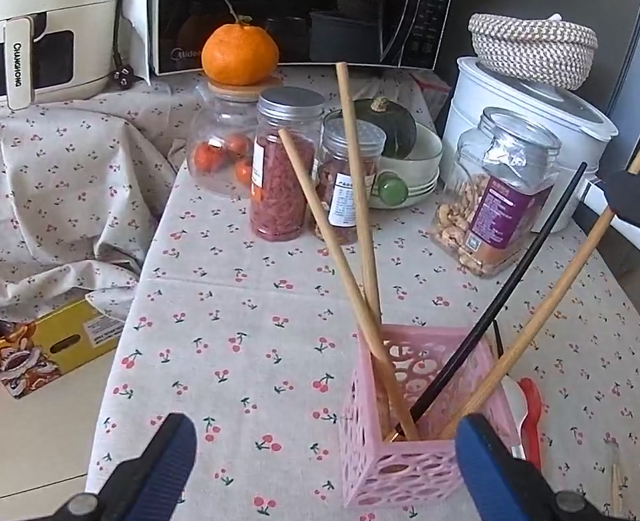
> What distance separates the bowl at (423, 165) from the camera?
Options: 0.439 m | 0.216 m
0.439 m
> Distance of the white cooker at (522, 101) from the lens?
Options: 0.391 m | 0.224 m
0.391 m
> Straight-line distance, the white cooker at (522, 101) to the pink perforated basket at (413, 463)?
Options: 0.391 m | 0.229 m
0.391 m
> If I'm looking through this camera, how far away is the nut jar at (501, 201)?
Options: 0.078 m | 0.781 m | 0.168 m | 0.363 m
0.363 m
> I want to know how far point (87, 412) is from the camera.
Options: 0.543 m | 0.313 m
0.543 m
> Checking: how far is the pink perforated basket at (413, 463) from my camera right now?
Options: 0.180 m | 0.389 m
0.180 m
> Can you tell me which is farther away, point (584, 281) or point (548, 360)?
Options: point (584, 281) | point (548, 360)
point (584, 281)
